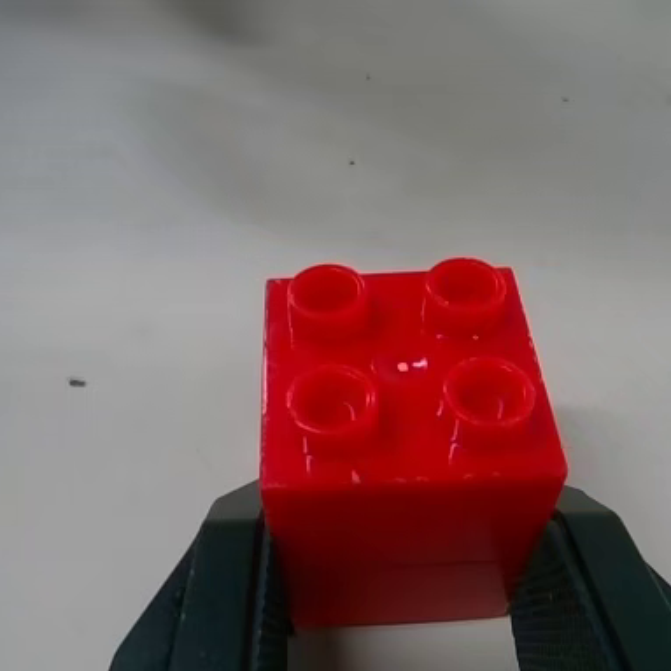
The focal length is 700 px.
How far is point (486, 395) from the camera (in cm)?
7.6
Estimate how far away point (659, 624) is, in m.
0.065
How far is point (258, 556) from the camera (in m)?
0.075
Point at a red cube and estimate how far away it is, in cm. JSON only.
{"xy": [412, 473], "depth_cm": 7.1}
